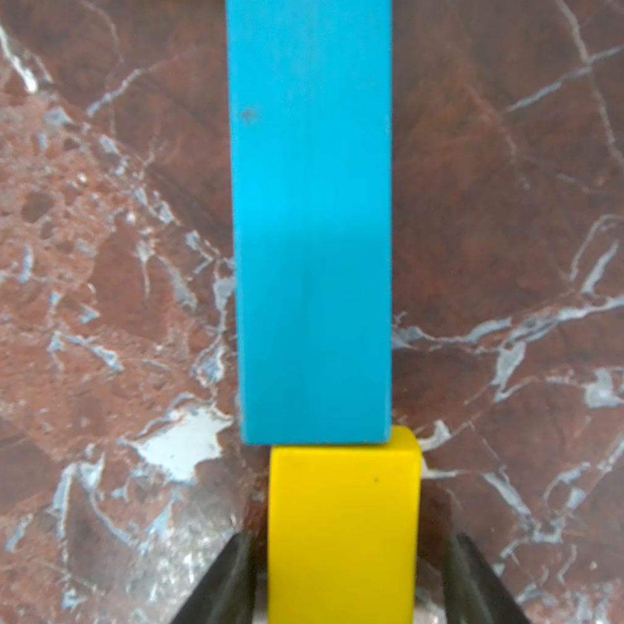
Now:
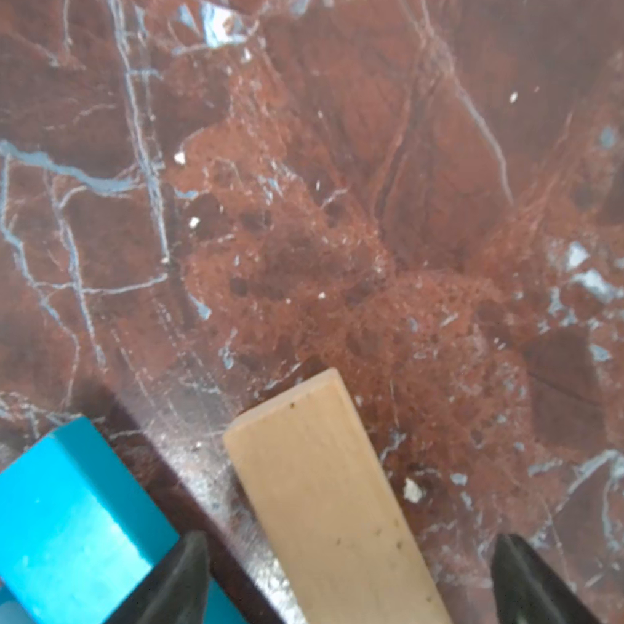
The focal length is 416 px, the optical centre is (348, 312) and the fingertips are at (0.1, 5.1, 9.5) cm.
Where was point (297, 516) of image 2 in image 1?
out of view
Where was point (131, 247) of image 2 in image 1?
out of view
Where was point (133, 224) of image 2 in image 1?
out of view
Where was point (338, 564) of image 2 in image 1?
out of view
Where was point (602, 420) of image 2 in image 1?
[36, 447]
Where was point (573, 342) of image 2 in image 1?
out of view
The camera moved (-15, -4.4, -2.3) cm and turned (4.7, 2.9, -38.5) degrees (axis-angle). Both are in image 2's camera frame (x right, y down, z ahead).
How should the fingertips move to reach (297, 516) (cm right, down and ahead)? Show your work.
Same point in image 1: out of view, so can't triangulate
Depth by eye ~ 9.6 cm
Right of the camera ~ -1.2 cm
Down from the camera ~ 4.4 cm
Offset = (right, down, depth) - fingertips = (-1.2, 4.4, 9.6) - (0.1, 5.1, 9.5) = (-1.3, -0.7, 0.1) cm
If I closed now, would that point be between the fingertips? yes
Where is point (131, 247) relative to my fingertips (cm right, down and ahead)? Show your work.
Same point in image 1: out of view, so can't triangulate
Depth by eye ~ 10.7 cm
Right of the camera = (x - centre x) * depth / focal length = (131 - 348) * 10.7 / 416 = -5.6 cm
Down from the camera = (y - centre y) * depth / focal length = (247 - 312) * 10.7 / 416 = -1.7 cm
Offset = (right, down, depth) - fingertips = (-5.6, -1.7, 10.7) - (0.1, 5.1, 9.5) = (-5.7, -6.8, 1.2) cm
If I closed now, would that point be between the fingertips? no
